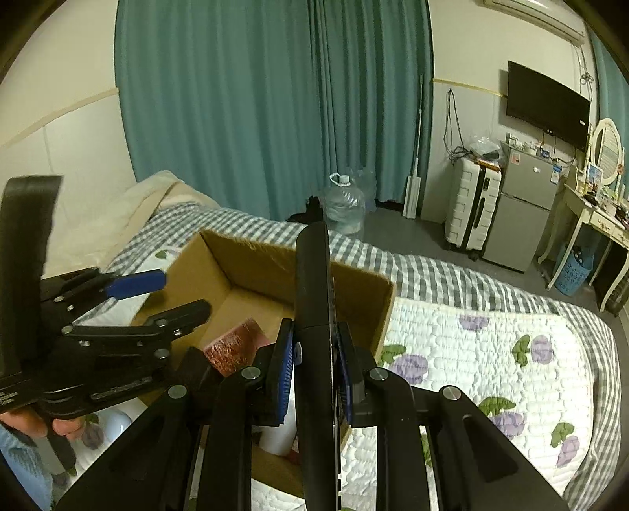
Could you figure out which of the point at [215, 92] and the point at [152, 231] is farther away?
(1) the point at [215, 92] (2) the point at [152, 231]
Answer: 1
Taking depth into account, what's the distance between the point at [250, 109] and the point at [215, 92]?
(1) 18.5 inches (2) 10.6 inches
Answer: 2
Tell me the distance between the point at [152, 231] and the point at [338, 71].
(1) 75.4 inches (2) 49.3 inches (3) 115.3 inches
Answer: 1
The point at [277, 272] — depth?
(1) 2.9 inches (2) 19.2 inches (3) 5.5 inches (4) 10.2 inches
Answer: 4
